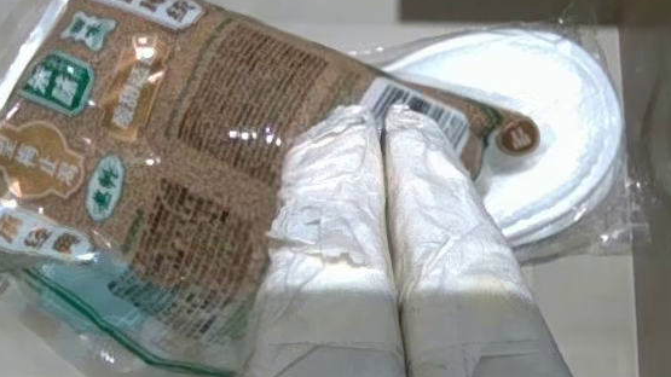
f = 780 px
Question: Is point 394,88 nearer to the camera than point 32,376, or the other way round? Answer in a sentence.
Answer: Point 394,88 is closer to the camera.

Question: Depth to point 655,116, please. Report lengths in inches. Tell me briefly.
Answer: Roughly 15.7 in.

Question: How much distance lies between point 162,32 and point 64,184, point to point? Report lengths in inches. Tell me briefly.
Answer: Roughly 3.5 in in a straight line.

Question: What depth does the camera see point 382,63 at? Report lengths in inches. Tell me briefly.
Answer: 16.4 in or so.

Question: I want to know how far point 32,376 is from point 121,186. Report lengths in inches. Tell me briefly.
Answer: Roughly 4.7 in in a straight line.

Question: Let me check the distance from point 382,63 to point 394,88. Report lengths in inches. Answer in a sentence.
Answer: That's roughly 2.9 in.

